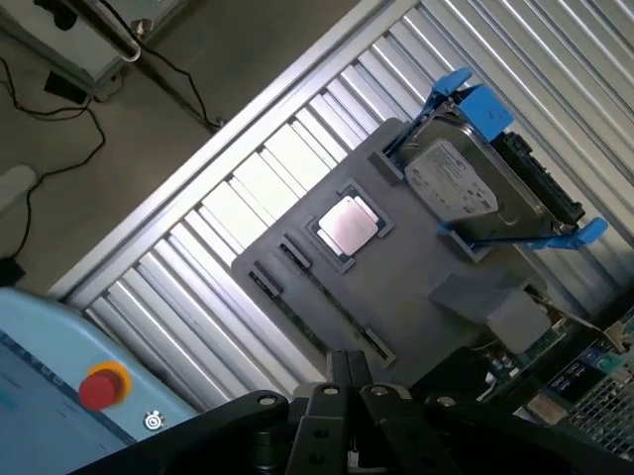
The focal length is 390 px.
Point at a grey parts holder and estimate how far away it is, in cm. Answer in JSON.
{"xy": [416, 288], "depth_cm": 35.6}
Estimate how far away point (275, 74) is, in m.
1.176
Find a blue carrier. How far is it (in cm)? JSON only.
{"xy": [475, 188], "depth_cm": 25.0}
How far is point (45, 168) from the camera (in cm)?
121.2
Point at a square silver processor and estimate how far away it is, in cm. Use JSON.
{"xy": [347, 225], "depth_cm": 34.2}
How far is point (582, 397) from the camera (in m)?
0.308
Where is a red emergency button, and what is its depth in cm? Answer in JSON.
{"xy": [98, 388], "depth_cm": 30.3}
